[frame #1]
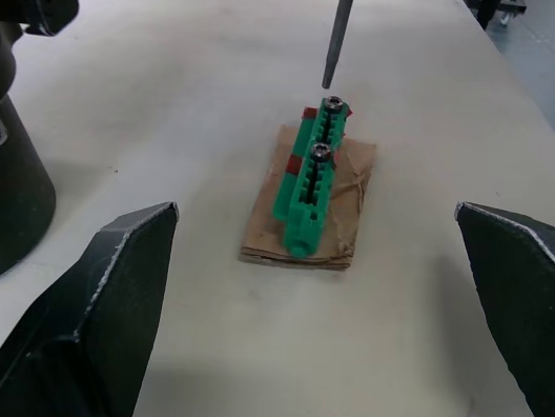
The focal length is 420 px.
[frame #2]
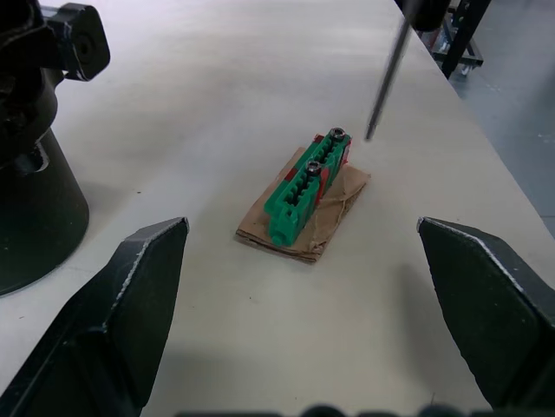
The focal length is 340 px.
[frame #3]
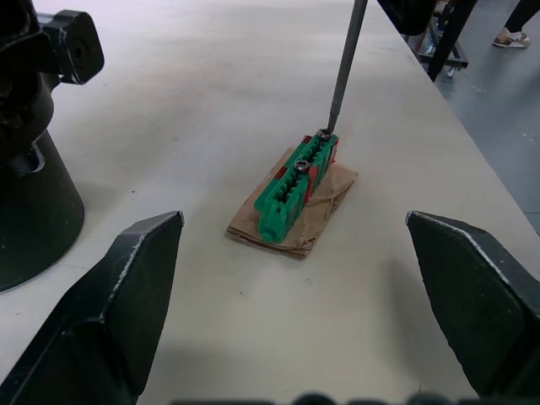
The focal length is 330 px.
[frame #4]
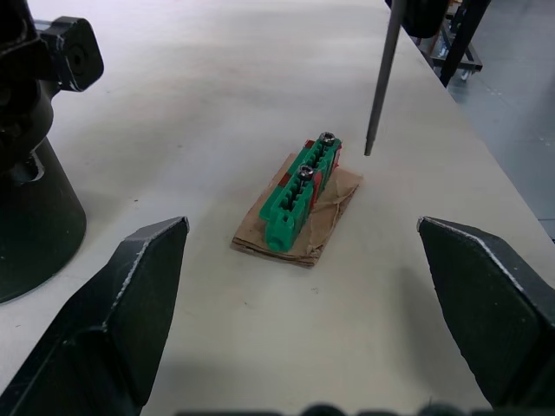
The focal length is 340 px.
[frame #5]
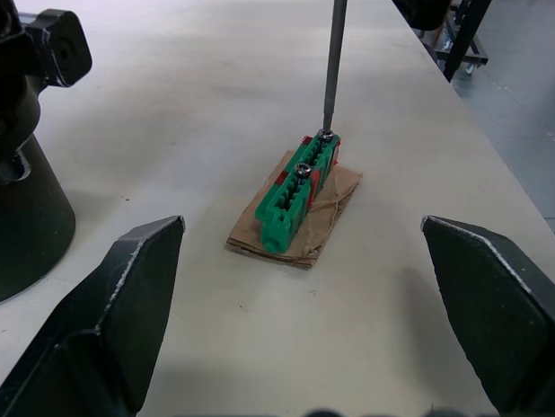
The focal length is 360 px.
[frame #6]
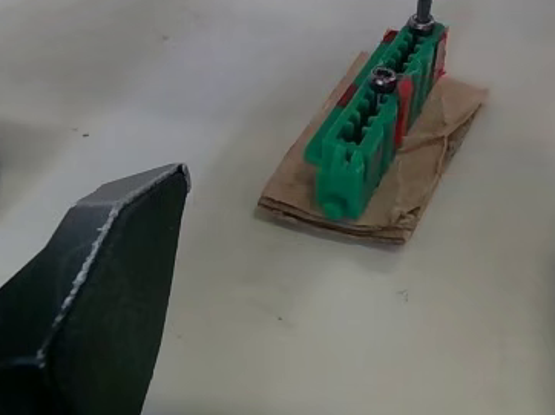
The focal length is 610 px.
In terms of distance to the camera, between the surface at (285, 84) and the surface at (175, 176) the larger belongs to the surface at (285, 84).
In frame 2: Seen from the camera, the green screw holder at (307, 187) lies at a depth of 0.105 m.
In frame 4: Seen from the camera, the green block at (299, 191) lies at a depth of 0.105 m.
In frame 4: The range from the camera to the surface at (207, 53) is 0.209 m.
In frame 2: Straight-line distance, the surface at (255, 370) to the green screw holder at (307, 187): 0.053 m.
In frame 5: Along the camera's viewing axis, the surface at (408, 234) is 0.112 m out.
